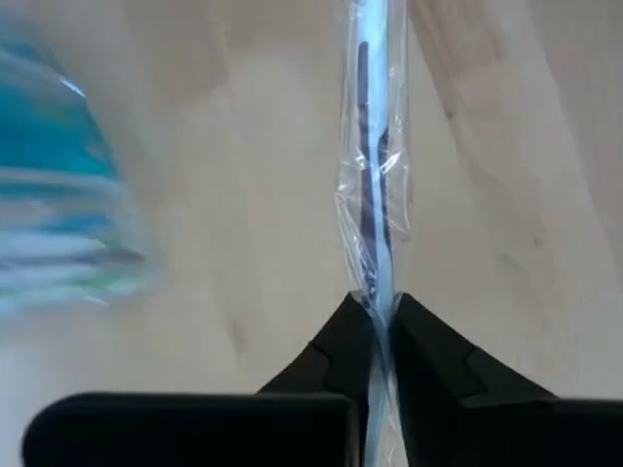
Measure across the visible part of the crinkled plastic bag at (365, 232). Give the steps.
Actual size ≈ 3.2 cm
Edges: (342, 232), (408, 232)
Apparent size = 408 - 342 = 66 px
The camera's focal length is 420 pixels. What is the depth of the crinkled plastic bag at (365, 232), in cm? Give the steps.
Depth = focal length · actual size / apparent size = 420 · 3.2 / 66 = 20.4 cm
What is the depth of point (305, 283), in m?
0.211
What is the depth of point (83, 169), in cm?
22.0
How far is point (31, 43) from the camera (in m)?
0.231
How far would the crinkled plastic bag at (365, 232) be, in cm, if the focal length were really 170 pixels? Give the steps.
Depth = focal length · actual size / apparent size = 170 · 3.2 / 66 = 8.2 cm
